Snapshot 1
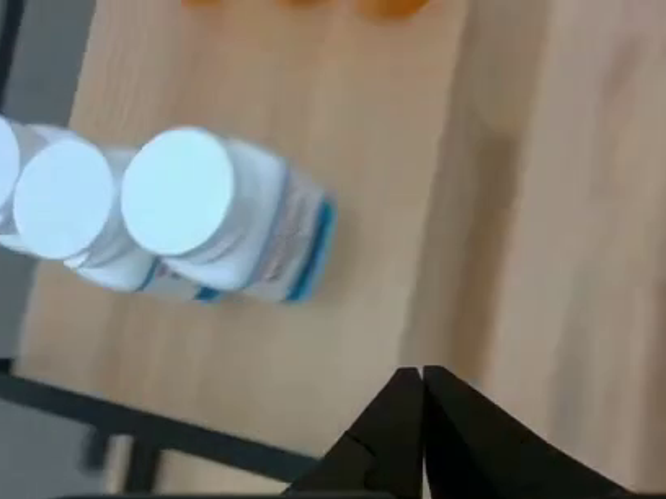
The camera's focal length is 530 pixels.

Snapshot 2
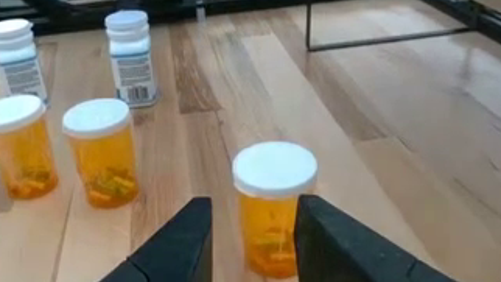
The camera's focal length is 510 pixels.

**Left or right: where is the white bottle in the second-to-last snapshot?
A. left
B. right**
A

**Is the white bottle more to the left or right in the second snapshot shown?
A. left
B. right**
A

